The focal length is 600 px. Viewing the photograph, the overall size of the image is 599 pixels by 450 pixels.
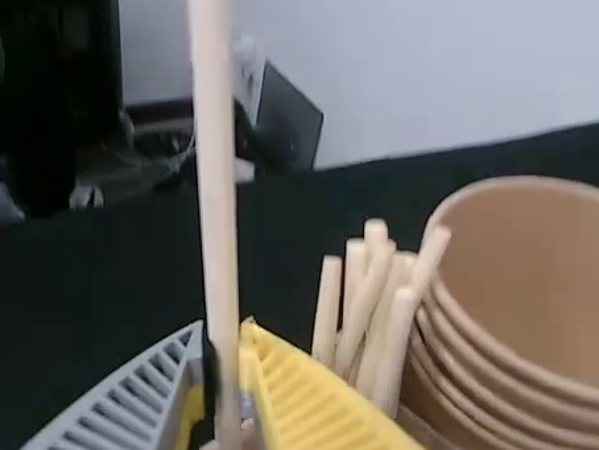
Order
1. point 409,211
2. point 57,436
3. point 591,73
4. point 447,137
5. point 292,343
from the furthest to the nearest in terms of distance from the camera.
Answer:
point 447,137 → point 591,73 → point 409,211 → point 292,343 → point 57,436

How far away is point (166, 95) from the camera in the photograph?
1.506 m

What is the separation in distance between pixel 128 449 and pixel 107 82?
1.338 meters

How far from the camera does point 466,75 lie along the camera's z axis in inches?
31.96

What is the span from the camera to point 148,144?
145.9cm

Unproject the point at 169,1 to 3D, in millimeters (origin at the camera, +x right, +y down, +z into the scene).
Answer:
(-298, -511, 1363)

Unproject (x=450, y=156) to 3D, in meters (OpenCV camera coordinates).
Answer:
(0.132, -0.060, 0.544)

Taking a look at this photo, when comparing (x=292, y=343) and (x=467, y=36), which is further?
(x=467, y=36)

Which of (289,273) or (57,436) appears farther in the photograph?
(289,273)

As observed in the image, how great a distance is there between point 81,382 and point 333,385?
25.6 centimetres

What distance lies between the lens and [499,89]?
77.4 cm

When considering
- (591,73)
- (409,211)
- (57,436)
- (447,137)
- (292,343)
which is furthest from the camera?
(447,137)

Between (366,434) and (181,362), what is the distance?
0.123 feet

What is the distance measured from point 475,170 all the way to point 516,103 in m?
0.272

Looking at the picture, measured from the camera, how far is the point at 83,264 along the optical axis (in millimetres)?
385

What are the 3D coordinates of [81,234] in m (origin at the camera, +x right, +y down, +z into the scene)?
(-0.151, 0.006, 0.405)

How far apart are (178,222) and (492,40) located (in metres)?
0.512

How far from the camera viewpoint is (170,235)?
417mm

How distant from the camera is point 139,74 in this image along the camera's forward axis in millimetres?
1447

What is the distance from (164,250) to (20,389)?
0.432 feet

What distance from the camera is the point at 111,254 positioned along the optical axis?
1.300 ft

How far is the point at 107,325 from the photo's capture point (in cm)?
35.2

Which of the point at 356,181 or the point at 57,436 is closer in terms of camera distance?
the point at 57,436
